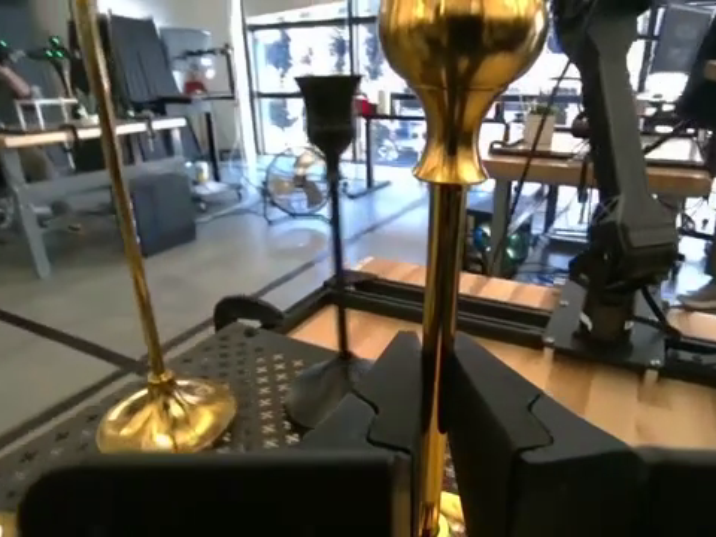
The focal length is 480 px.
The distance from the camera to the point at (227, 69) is 455.9 cm.
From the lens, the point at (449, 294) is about 9.1 cm away.
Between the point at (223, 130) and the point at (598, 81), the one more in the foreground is the point at (598, 81).
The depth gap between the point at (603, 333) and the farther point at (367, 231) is 322.0 cm.
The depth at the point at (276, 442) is 25.2 cm.
